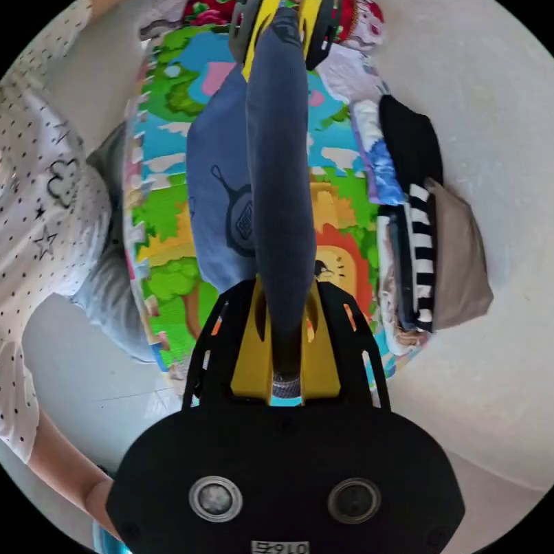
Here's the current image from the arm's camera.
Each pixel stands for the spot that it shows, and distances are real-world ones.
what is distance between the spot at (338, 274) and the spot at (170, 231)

About 18.5 inches apart.

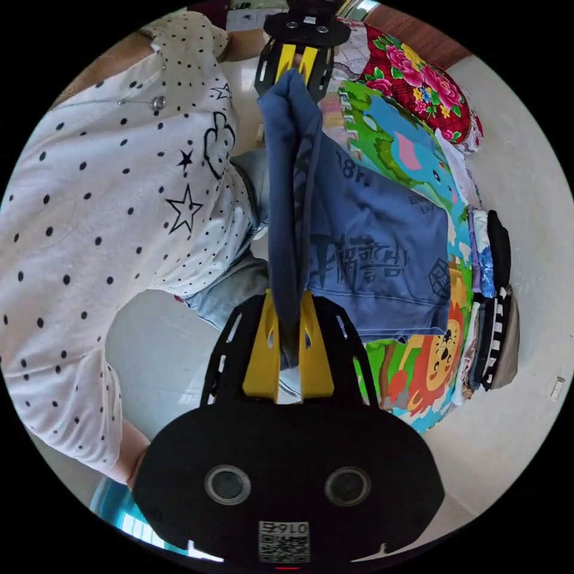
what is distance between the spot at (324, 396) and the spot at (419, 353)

About 21.7 inches apart.

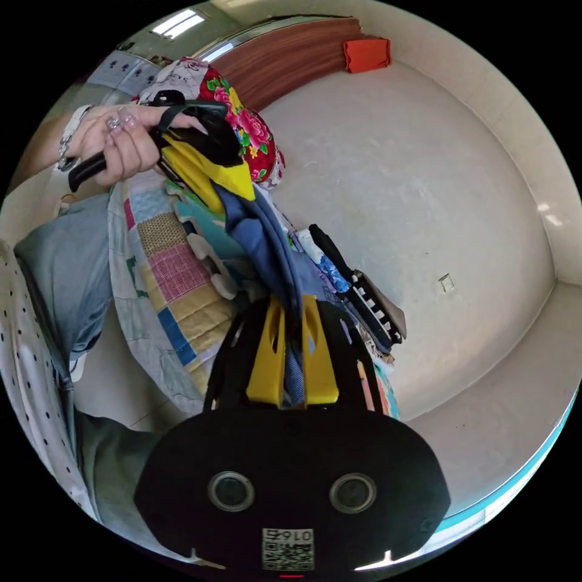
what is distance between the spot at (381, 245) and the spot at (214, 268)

About 46.9 inches apart.

